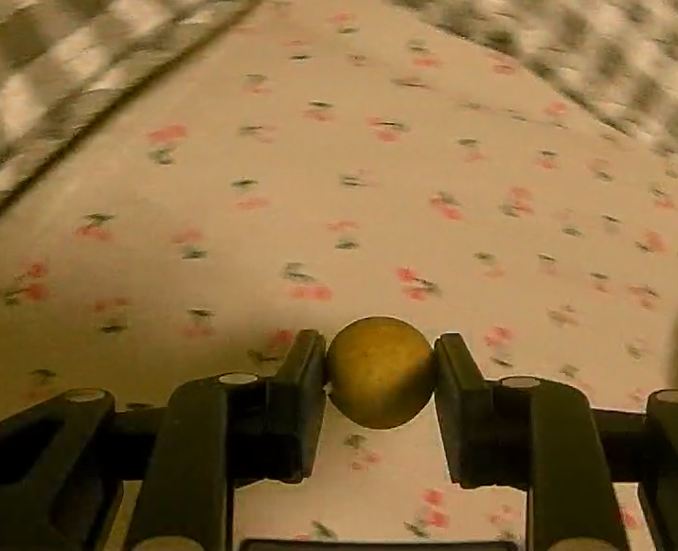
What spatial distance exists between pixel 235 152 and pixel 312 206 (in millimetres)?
38

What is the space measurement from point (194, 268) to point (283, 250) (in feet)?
0.118

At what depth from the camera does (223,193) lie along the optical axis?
266mm

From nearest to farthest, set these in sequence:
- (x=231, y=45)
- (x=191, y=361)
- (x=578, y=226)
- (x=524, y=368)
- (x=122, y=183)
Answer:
(x=191, y=361) < (x=122, y=183) < (x=524, y=368) < (x=231, y=45) < (x=578, y=226)

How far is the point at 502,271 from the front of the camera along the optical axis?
302 millimetres

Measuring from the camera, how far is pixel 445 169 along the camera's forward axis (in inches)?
12.46

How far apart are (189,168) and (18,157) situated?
0.240 ft

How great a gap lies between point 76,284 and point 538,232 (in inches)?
8.14

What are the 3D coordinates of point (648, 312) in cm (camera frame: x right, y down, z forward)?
(15.1, 2.1, 32.5)

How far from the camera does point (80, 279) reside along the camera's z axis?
227mm

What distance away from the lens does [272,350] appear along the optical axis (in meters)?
0.243

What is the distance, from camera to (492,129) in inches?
13.29

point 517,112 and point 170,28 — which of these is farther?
point 517,112

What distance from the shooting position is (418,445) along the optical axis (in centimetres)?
24.6

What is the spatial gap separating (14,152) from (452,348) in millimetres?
153

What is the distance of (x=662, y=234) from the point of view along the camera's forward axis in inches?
14.03

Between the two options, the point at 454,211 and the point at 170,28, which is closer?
the point at 170,28

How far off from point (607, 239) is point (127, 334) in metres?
0.238

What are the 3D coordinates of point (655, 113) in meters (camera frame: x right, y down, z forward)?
(0.185, -0.092, 0.376)

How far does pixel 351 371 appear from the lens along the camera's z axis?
0.140 m

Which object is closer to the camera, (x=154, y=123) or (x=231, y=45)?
(x=154, y=123)

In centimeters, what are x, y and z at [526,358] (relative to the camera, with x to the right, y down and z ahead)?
(7.7, 3.5, 28.3)

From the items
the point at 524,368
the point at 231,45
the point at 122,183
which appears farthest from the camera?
the point at 231,45
